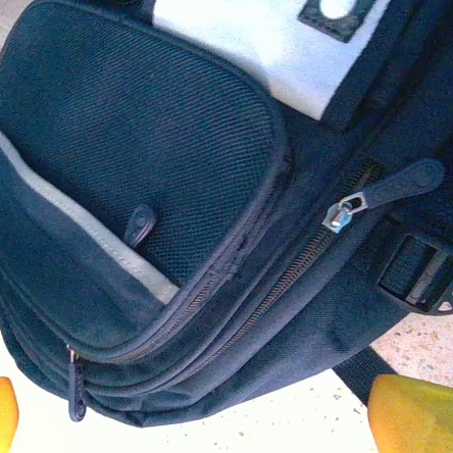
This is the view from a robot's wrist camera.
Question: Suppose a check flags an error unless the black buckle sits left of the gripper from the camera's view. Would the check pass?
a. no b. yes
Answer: a

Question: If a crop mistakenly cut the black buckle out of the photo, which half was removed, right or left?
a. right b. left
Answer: a

